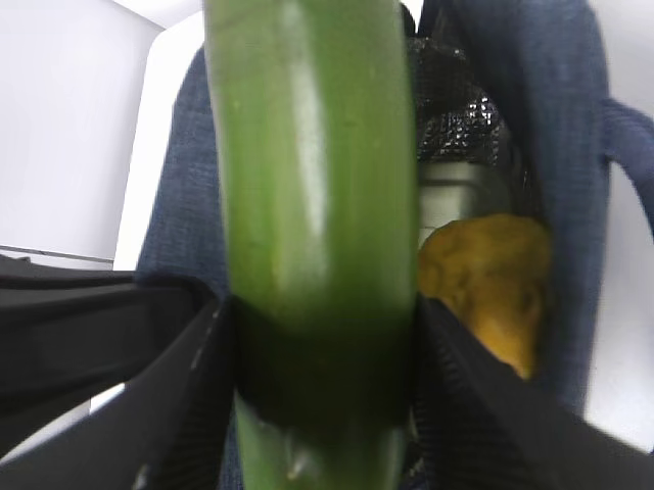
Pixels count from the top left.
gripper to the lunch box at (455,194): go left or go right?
Should be right.
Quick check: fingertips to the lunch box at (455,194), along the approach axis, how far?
About 0.137m.
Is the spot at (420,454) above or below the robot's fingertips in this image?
In the image, the spot at (420,454) is below the robot's fingertips.
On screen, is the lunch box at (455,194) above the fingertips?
Yes.
